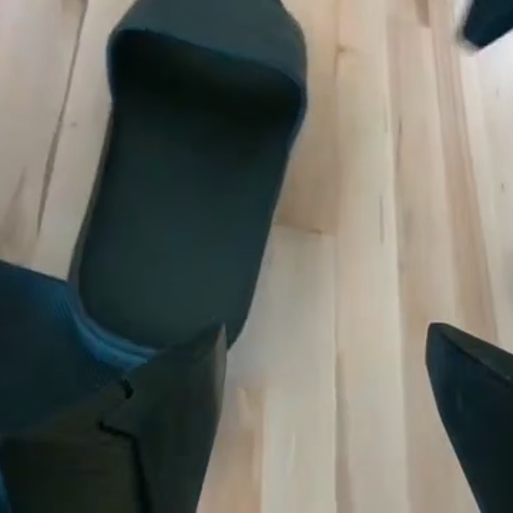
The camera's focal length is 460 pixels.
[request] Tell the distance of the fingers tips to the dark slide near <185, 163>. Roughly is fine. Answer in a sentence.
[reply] From the fingertips, the distance to the dark slide near <185, 163> comes to 7 inches.
